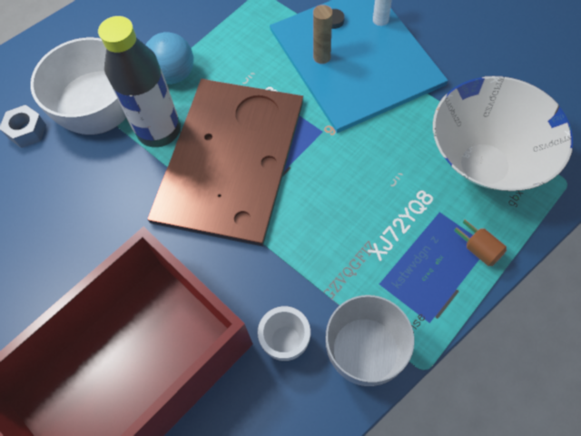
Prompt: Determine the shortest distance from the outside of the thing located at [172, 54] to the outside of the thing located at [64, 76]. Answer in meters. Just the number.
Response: 0.014

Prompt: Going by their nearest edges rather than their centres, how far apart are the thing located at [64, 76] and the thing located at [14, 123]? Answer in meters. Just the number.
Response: 0.010

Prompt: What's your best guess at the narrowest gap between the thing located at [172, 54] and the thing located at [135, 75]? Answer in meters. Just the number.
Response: 0.023

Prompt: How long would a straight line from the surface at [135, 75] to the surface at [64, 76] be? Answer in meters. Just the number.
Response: 0.180

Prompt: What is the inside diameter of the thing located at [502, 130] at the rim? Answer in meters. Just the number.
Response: 0.126

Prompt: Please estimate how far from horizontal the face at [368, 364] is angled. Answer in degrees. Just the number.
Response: 0

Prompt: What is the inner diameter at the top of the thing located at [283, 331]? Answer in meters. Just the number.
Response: 0.037

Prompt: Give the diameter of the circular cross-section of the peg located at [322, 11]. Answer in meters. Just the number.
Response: 0.021

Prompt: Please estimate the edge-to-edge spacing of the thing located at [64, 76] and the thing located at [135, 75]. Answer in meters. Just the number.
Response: 0.005

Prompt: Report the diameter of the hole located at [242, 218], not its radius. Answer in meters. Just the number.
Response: 0.017

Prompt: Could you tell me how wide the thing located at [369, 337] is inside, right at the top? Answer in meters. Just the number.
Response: 0.070

